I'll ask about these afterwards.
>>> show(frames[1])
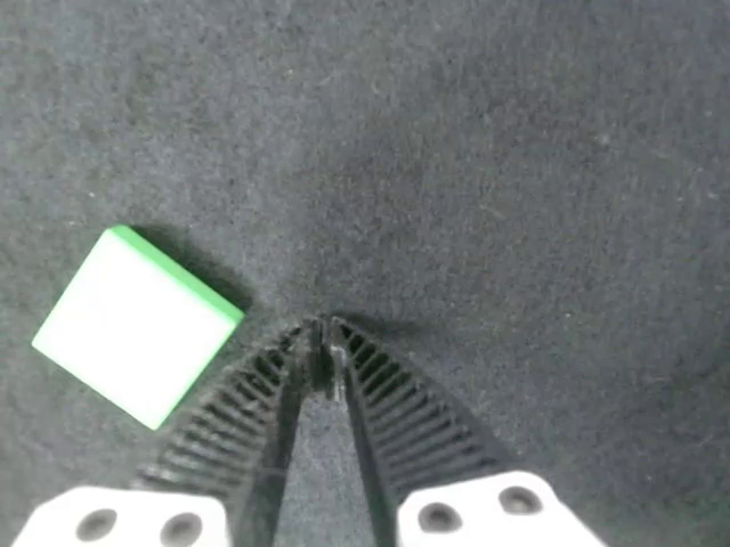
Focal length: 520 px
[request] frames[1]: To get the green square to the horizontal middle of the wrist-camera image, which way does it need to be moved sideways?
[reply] right
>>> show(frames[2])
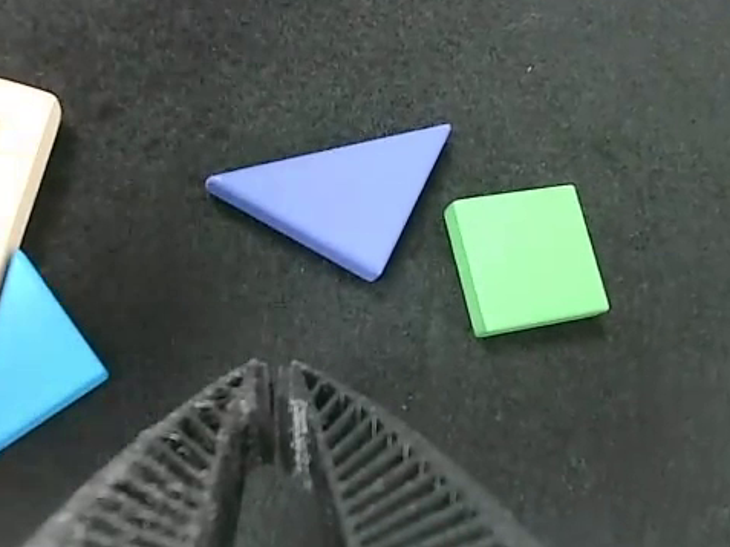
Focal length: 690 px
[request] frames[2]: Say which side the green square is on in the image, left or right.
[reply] right
